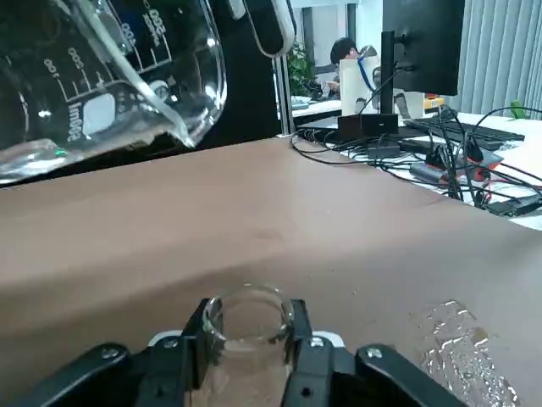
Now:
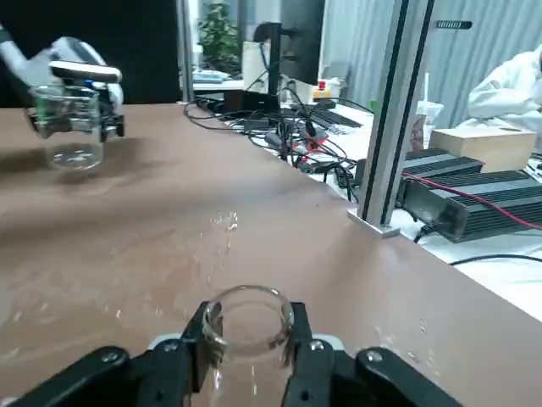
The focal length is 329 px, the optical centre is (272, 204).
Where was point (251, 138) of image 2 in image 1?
[389, 171]
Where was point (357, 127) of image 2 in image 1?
[519, 139]
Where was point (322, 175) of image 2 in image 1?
[529, 218]
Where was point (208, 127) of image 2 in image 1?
[328, 162]
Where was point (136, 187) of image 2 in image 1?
[294, 262]
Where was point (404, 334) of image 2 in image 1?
out of view
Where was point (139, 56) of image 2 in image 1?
[237, 94]
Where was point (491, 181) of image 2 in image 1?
out of view
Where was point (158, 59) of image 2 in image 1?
[256, 94]
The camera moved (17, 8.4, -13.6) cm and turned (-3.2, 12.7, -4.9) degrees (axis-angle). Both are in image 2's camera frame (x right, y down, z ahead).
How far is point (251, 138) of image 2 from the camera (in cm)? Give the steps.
In image 1: (389, 171)
Lens distortion: small
Without the rotation = (389, 171) rotated by (3.2, -12.7, 4.9) degrees = (315, 161)
Shift in x = 315 − 251 = 64 px
Pixels from centre = 315 − 272 = 43 px
Depth = (focal length × move right − pixels from centre × move ahead) ÷ shift = (329 × 17 − 43 × (-13.6)) ÷ 64 = (5593 − (-584.8)) ÷ 64 = 6177.8 ÷ 64 = 96.5 cm
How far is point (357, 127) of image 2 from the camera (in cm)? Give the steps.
In image 1: (519, 139)
Lens distortion: small
Without the rotation = (519, 139) rotated by (3.2, -12.7, 4.9) degrees = (426, 145)
Shift in x = 426 − 357 = 69 px
Pixels from centre = 426 − 272 = 154 px
Depth = (focal length × move right − pixels from centre × move ahead) ÷ shift = (329 × 17 − 154 × (-13.6)) ÷ 69 = (5593 − (-2094.4)) ÷ 69 = 7687.4 ÷ 69 = 111.4 cm
